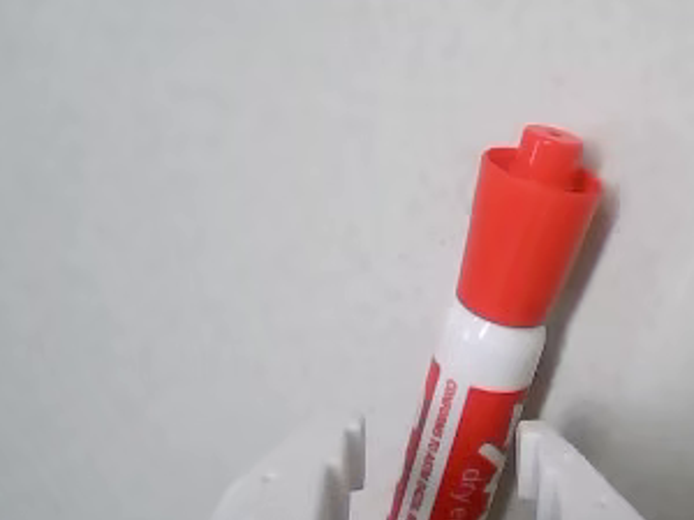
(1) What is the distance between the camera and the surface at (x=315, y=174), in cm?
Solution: Roughly 14.0 centimetres.
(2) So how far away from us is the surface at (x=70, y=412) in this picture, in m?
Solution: It's roughly 0.183 metres from the lens.
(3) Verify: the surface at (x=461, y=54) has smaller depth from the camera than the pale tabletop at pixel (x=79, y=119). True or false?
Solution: True.
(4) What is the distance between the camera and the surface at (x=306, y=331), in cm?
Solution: The surface at (x=306, y=331) sits about 15.2 centimetres away.
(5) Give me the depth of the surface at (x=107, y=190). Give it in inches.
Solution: The camera is 6.3 inches from the surface at (x=107, y=190).
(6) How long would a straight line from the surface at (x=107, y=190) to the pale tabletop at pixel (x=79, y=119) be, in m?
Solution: Approximately 0.013 metres.
